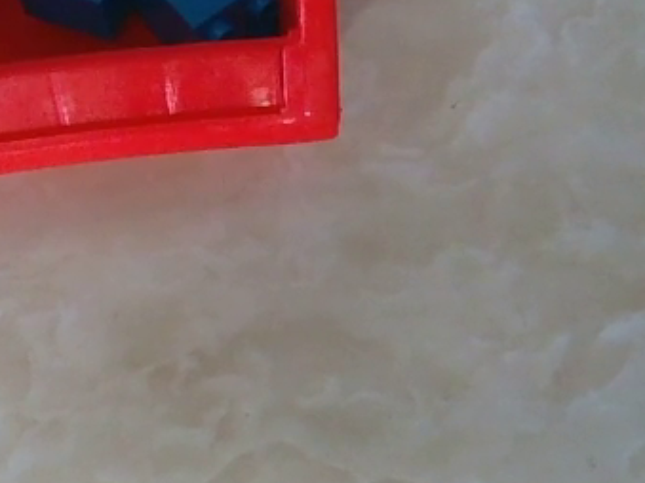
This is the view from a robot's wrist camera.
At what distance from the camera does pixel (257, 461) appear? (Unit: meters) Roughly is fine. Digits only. 0.20
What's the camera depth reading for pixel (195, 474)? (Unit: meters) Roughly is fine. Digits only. 0.20
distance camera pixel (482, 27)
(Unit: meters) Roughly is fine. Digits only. 0.26
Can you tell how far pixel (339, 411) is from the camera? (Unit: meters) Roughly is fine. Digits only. 0.21
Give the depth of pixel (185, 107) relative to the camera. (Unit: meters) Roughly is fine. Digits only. 0.21
